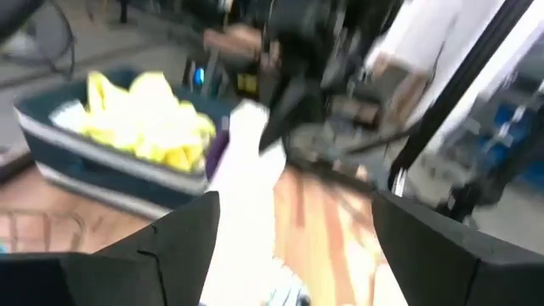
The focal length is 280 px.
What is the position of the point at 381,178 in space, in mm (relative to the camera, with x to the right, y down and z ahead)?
(270, 55, 692)

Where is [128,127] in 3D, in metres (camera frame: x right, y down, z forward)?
(-0.232, -0.047, 0.437)

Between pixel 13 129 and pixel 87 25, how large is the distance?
2526 mm

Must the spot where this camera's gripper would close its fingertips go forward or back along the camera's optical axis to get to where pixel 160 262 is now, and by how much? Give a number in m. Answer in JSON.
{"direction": "back", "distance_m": 0.049}

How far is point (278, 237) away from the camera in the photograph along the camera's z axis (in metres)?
0.53

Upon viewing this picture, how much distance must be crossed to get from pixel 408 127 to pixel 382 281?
1.265 feet

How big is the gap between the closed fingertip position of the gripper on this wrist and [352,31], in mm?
243

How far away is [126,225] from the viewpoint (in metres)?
0.43

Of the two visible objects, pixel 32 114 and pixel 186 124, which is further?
pixel 186 124

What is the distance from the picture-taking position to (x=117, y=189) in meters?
0.40

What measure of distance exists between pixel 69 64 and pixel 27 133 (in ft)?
9.31

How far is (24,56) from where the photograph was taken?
2218mm

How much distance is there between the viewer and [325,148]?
771mm

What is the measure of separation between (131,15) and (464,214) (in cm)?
520.2

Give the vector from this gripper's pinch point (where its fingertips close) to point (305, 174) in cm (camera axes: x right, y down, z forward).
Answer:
(7.8, 3.2, 66.2)

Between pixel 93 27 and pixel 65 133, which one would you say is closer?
pixel 65 133

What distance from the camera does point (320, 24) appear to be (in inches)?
10.41

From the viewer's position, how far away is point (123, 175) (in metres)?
0.38

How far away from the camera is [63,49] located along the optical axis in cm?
236.2

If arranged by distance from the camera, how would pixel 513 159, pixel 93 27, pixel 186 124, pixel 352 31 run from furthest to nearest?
pixel 93 27 > pixel 513 159 > pixel 186 124 > pixel 352 31

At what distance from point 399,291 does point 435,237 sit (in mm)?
542

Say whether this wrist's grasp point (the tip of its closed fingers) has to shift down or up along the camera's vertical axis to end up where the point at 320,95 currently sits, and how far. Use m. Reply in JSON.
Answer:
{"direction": "up", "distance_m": 0.081}

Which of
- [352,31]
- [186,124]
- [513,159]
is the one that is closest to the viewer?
[352,31]

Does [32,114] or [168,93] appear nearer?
[32,114]

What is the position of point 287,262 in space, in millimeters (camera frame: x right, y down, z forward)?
(24, 188, 487)

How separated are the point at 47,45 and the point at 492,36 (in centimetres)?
299.9

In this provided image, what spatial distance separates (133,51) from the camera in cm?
340.9
